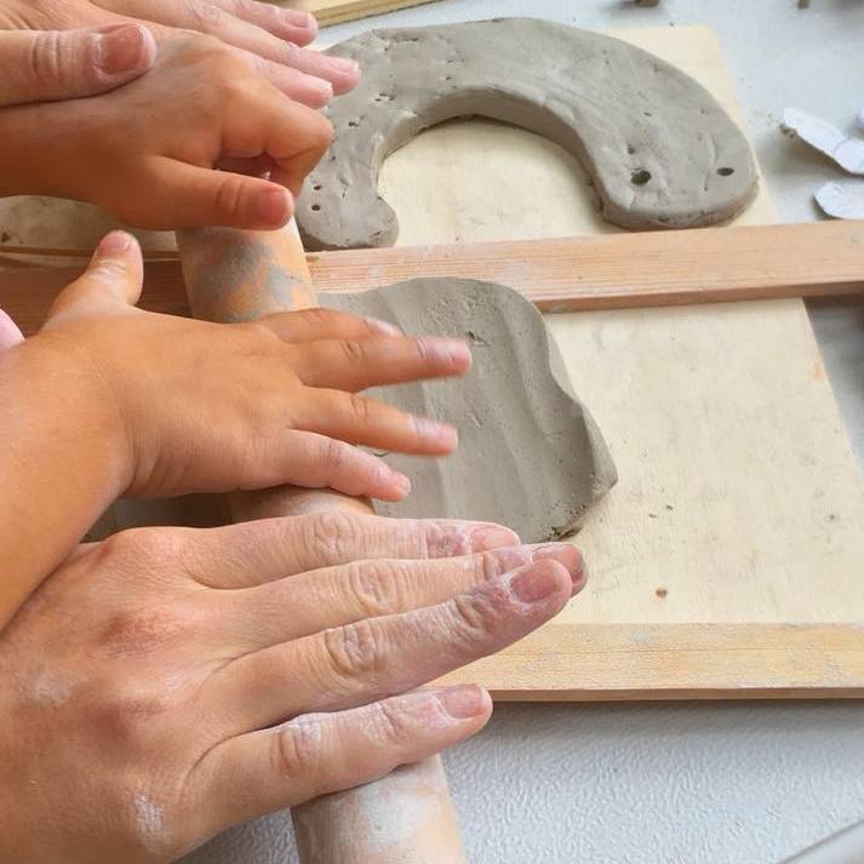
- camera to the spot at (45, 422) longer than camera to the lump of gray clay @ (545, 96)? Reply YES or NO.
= NO
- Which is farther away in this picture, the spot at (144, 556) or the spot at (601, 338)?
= spot at (601, 338)
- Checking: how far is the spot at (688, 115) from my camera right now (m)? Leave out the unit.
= 0.518
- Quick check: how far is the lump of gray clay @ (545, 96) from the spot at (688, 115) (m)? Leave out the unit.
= 0.041
